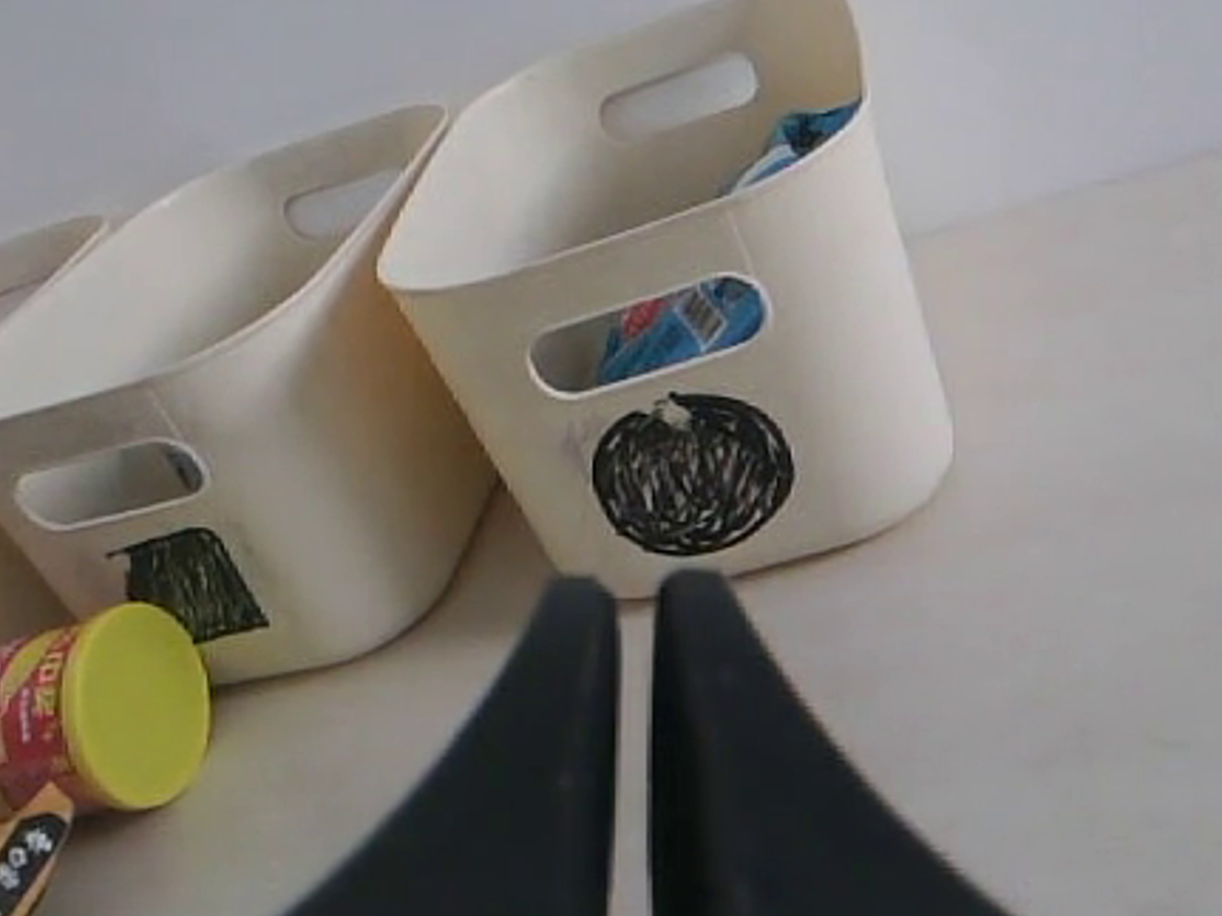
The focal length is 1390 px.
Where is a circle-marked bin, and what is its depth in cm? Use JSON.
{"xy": [568, 208], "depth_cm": 66.0}
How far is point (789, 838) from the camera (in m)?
0.077
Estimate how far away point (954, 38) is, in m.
0.629
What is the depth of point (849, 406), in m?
0.461
